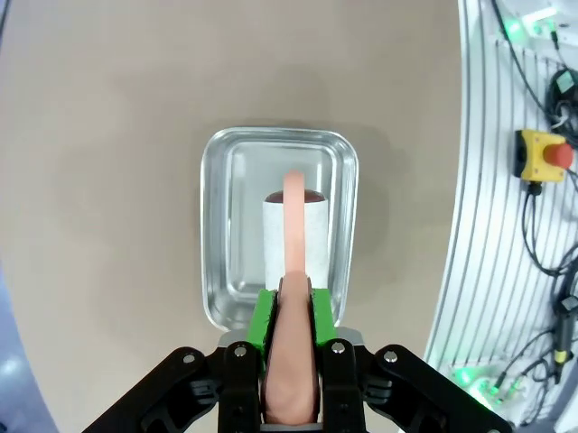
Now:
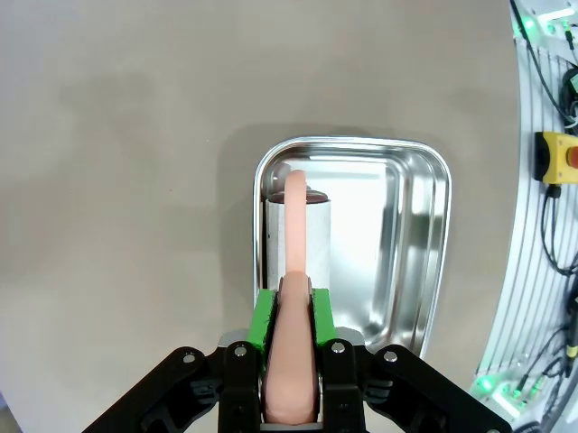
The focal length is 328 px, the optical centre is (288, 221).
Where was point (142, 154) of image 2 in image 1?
[139, 142]
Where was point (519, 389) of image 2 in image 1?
[497, 386]
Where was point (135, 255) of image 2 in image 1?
[131, 217]
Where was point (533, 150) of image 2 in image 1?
[513, 147]
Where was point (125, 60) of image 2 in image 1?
[129, 72]
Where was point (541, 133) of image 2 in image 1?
[521, 132]
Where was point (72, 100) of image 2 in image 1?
[91, 101]
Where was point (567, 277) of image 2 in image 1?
[554, 278]
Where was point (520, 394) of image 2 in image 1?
[498, 392]
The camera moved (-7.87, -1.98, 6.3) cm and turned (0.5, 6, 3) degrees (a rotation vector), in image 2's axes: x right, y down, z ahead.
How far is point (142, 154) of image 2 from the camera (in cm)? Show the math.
In image 1: (139, 142)
Lens distortion: too large to triangulate
Estimated depth ≈ 22.7 cm
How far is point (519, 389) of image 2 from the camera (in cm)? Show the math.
In image 1: (497, 386)
Lens distortion: too large to triangulate
Estimated depth ≈ 45.6 cm
